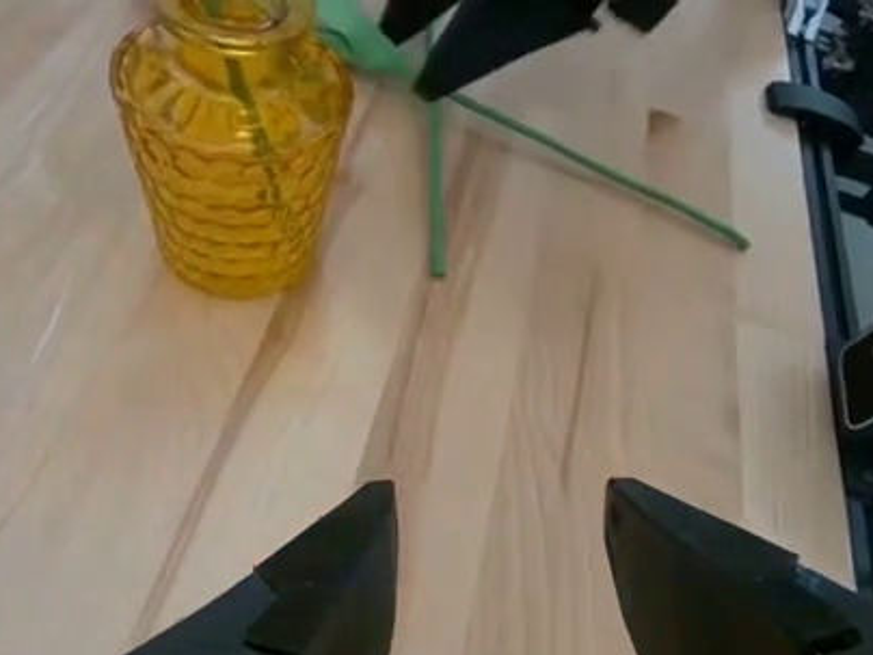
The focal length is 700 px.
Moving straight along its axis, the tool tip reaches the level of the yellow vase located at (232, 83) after 12 cm.
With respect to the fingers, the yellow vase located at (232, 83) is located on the left.
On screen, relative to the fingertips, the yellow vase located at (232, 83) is higher.
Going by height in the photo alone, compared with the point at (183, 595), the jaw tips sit higher.
